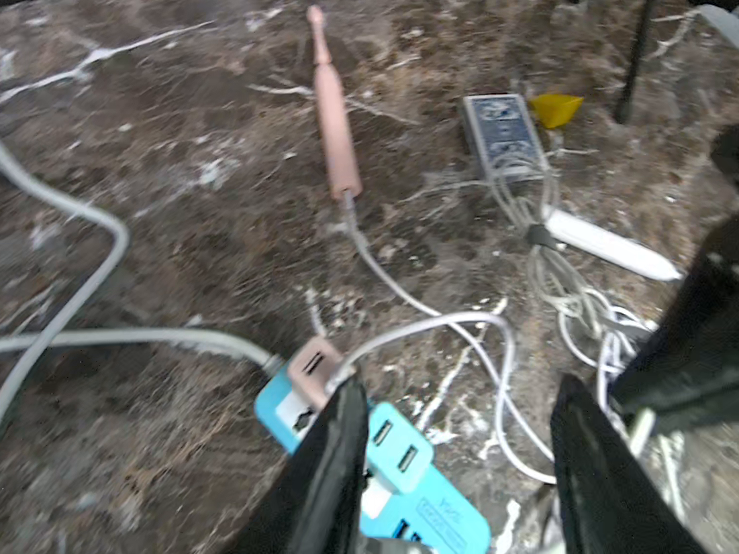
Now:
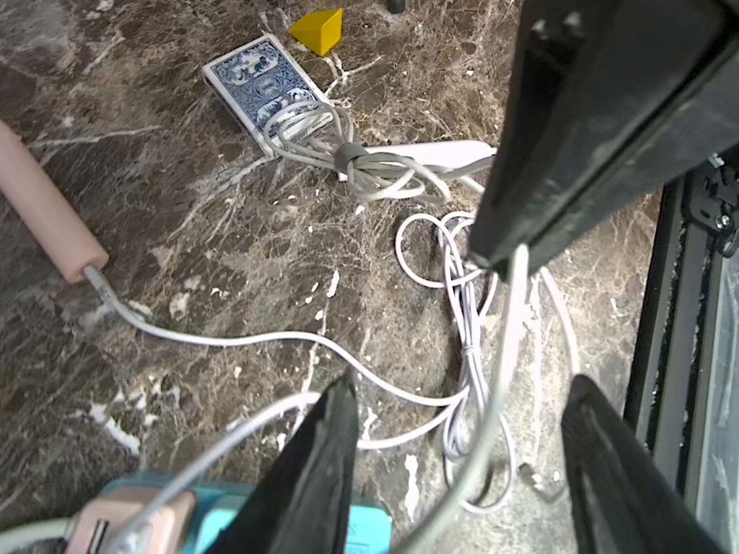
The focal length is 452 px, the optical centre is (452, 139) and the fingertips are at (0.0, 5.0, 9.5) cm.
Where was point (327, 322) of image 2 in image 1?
[484, 334]
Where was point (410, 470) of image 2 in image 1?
[510, 515]
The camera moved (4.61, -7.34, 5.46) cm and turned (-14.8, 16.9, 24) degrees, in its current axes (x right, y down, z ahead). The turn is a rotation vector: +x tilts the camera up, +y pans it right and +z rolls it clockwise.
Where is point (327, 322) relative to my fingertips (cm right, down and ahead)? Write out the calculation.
Same point in image 1: (484, 334)
Lens distortion: small
Without the rotation = (484, 334) rotated by (14.8, -16.9, -24) degrees = (404, 209)
Parallax in y = 209 - 322 = -113 px
Pixels from centre = 209 - 139 = 70 px
Depth = (focal length * move down - pixels from centre * move ahead) / parallax = (452 * (-7.34) - 70 * 5.46) / (-113) = (-3317.68 - 382.2) / (-113) = -3699.88 / (-113) = 32.7 cm
Right of the camera ~ -9.1 cm
Down from the camera ~ 12.4 cm
Offset = (right, down, depth) - fingertips = (-9.1, 12.4, 32.7) - (0.0, 5.0, 9.5) = (-9.1, 7.4, 23.2) cm
Would closing now pinch that exact spot? no
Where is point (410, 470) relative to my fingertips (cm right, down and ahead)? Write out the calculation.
Same point in image 1: (510, 515)
Lens distortion: small
Without the rotation = (510, 515) rotated by (14.8, -16.9, -24) degrees = (482, 324)
Parallax in y = 324 - 470 = -146 px
Pixels from centre = 324 - 139 = 185 px
Depth = (focal length * move down - pixels from centre * move ahead) / parallax = (452 * (-7.34) - 185 * 5.46) / (-146) = (-3317.68 - 1010.1) / (-146) = -4327.78 / (-146) = 29.6 cm
Right of the camera ~ -2.7 cm
Down from the camera ~ 20.3 cm
Offset = (right, down, depth) - fingertips = (-2.7, 20.3, 29.6) - (0.0, 5.0, 9.5) = (-2.7, 15.3, 20.1) cm
Would closing now pinch that exact spot? no
